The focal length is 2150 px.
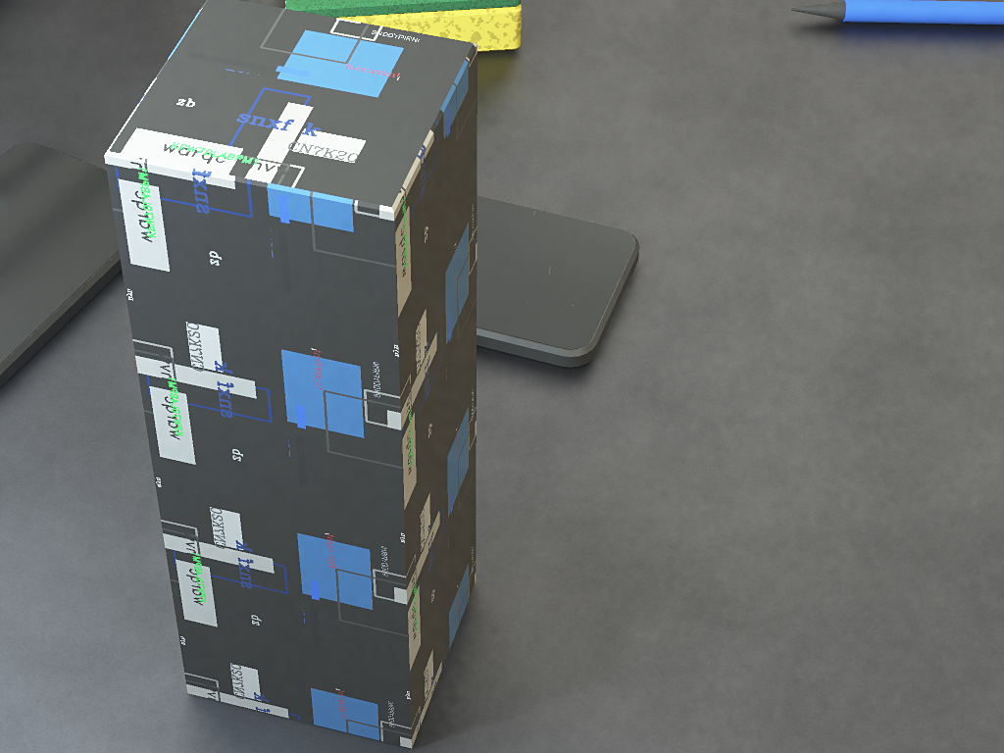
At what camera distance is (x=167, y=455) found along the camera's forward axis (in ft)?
1.850

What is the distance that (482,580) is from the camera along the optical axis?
0.673 metres

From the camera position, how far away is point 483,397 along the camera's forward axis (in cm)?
72.9

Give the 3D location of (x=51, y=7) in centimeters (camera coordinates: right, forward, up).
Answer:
(-18.5, 88.4, 15.2)

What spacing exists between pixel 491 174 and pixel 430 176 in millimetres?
307

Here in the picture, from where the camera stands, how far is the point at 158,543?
2.237ft

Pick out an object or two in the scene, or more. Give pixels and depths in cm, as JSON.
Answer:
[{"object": "box", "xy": [308, 355], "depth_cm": 52.2}]

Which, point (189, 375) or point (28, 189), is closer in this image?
point (189, 375)

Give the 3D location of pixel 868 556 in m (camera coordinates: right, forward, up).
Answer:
(0.116, 0.681, -0.057)

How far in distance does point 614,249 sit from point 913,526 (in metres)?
0.153

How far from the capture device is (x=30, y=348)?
736 millimetres

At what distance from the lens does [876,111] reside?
84.1 cm

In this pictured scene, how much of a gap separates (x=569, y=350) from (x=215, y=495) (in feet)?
0.642

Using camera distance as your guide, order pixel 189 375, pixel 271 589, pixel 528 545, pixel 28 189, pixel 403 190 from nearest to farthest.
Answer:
1. pixel 403 190
2. pixel 189 375
3. pixel 271 589
4. pixel 528 545
5. pixel 28 189

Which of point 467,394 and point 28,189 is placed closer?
point 467,394

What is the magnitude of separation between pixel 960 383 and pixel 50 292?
0.317 metres

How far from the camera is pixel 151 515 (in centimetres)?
69.0

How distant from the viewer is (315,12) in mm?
841
